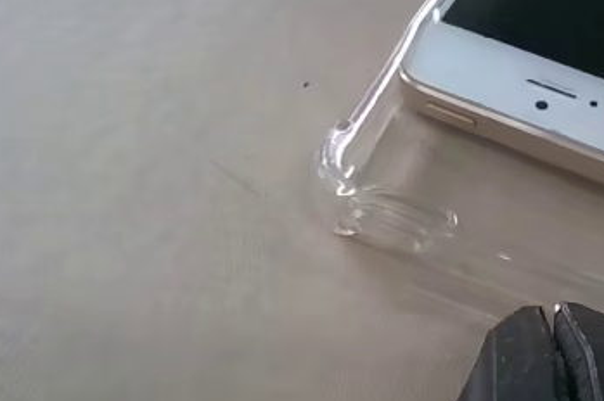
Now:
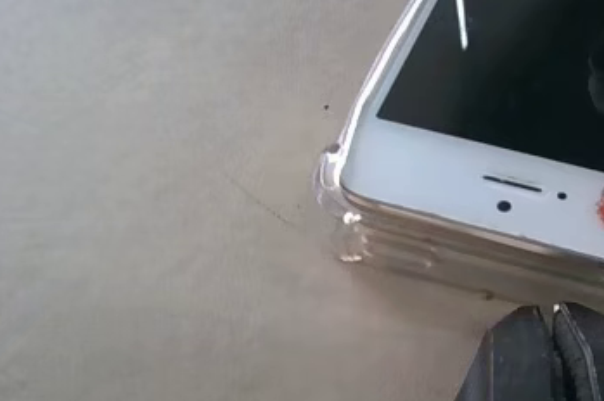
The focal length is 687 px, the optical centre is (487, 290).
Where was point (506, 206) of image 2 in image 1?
moved
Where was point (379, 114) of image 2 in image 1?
moved
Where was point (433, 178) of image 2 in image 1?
moved
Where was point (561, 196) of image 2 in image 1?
moved
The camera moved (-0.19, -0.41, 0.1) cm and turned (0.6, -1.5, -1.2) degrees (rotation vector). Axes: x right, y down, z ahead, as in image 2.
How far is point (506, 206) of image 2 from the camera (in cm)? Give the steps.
In image 1: it moved, so can't triangulate
Depth by eye ≈ 10.0 cm
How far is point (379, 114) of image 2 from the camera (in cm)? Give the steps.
In image 1: it moved, so can't triangulate
Depth by eye ≈ 10.7 cm
